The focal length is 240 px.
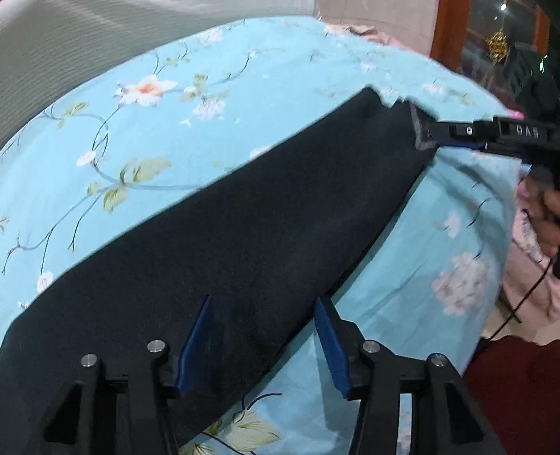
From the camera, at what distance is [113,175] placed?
0.224m

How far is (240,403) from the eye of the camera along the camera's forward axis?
0.120m

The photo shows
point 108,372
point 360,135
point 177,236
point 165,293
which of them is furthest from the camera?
point 360,135

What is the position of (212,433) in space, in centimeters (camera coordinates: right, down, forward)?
(-4.0, 13.0, 10.7)

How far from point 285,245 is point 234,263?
0.036 m

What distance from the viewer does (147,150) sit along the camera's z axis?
247mm

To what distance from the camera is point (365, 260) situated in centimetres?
17.5

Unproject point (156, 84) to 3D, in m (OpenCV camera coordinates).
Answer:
(-0.212, -0.258, 0.334)

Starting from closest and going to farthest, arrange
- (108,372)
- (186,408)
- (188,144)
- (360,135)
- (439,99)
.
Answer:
(108,372), (186,408), (360,135), (188,144), (439,99)

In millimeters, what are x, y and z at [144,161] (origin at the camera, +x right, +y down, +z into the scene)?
(-151, -76, 236)

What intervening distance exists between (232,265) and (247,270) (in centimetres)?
1.1

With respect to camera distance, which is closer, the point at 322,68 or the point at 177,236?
the point at 177,236

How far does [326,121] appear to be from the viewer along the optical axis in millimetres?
224

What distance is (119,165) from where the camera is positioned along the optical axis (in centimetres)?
23.3

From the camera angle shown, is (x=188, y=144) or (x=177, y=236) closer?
(x=177, y=236)

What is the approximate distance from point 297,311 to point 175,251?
9.1 cm

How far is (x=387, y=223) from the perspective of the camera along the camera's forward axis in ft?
0.598

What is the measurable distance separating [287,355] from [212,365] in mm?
47

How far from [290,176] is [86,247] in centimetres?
20.2

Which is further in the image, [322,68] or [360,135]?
[322,68]

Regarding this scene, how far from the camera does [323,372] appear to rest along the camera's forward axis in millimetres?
129

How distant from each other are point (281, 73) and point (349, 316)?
1.231 ft

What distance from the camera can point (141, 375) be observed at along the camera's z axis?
5.7cm
